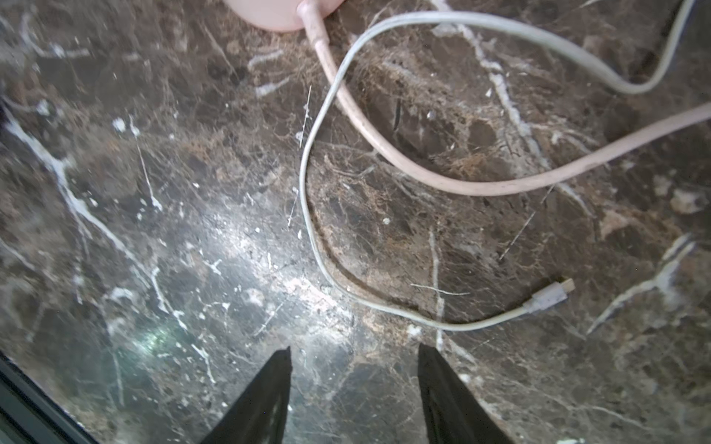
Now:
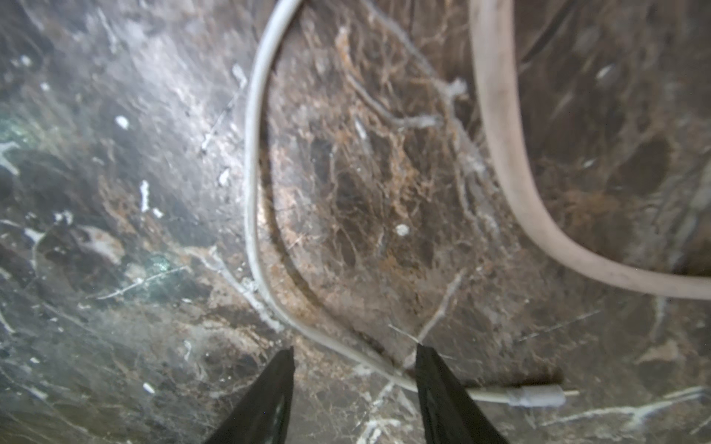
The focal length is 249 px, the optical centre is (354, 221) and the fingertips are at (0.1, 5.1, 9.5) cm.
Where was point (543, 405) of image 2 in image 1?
[555, 302]
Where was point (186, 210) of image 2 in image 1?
[287, 258]
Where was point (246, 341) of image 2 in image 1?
[335, 334]
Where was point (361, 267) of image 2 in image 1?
[377, 252]
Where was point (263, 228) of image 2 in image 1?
[322, 252]
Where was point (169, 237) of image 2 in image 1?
[282, 278]
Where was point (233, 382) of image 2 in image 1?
[337, 377]
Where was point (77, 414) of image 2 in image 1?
out of view
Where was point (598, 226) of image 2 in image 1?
[484, 168]
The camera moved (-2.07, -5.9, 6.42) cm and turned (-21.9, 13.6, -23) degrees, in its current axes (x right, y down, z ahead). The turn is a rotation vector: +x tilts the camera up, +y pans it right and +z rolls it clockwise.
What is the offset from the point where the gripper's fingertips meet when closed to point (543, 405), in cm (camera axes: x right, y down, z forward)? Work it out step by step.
Same point in image 1: (555, 302)
Lens distortion: small
Corrected for the turn = (555, 302) rotated by (21.9, -13.6, 23) degrees = (441, 249)
Shift in y = 249 − 405 = -156 px
Pixels from centre = 249 − 221 = 28 px
Depth = (focal length × move down − pixels from centre × move ahead) / shift = (249 × (-5.9) − 28 × 6.42) / (-156) = (-1469.1 − 179.76) / (-156) = -1648.86 / (-156) = 10.6 cm
Right of the camera ≈ 8.1 cm
Down from the camera ≈ 7.4 cm
Offset = (right, down, depth) − fingertips = (8.1, 7.4, 10.6) − (0.1, 5.1, 9.5) = (8.0, 2.3, 1.1) cm
Between the fingers? no
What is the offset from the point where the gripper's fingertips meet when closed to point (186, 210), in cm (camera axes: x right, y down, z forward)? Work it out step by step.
Same point in image 1: (287, 258)
Lens distortion: small
Corrected for the turn = (287, 258) rotated by (21.9, -13.6, 23) degrees = (224, 115)
Shift in y = 115 − 210 = -95 px
Pixels from centre = 115 − 221 = -106 px
Depth = (focal length × move down − pixels from centre × move ahead) / shift = (249 × (-5.9) − (-106) × 6.42) / (-95) = (-1469.1 − (-680.52)) / (-95) = -788.58 / (-95) = 8.3 cm
Right of the camera = (x − centre x) × depth / focal length = (186 − 354) × 8.3 / 249 = -5.6 cm
Down from the camera = (y − centre y) × depth / focal length = (210 − 221) × 8.3 / 249 = -0.4 cm
Offset = (right, down, depth) − fingertips = (-5.6, -0.4, 8.3) − (0.1, 5.1, 9.5) = (-5.7, -5.5, -1.2) cm
Between the fingers? no
